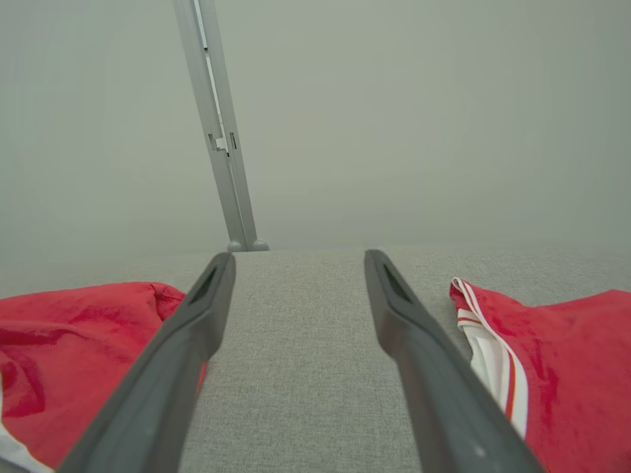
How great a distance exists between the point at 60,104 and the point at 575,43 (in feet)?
3.44

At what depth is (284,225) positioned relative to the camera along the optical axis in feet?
2.56

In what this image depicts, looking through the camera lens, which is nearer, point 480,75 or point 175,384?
point 175,384

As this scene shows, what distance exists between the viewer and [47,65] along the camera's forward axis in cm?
65.4

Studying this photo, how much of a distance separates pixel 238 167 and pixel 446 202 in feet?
1.52

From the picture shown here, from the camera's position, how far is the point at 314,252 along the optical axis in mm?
475

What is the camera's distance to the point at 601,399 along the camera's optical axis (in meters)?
0.20

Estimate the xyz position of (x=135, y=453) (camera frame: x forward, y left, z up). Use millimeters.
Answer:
(52, 31, -37)

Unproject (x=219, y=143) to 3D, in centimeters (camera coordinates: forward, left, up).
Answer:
(70.6, 21.3, 20.8)

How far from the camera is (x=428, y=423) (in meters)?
0.07

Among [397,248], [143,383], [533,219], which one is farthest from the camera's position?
[533,219]

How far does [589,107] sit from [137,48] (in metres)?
0.89

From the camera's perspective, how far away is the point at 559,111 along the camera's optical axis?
2.049ft

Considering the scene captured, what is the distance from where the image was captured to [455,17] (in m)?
0.57

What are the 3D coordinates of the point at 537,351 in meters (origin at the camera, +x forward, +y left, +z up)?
(0.239, -0.157, -0.082)

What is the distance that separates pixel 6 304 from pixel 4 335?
0.149ft

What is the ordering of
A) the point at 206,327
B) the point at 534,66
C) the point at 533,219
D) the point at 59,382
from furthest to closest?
the point at 533,219 → the point at 534,66 → the point at 59,382 → the point at 206,327

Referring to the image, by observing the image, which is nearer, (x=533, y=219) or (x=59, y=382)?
(x=59, y=382)

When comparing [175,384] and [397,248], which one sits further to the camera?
[397,248]

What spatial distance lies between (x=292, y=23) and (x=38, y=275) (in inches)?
24.44

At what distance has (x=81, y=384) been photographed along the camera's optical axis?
0.22m

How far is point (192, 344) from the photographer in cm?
7.6

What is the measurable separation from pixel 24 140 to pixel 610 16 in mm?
1247
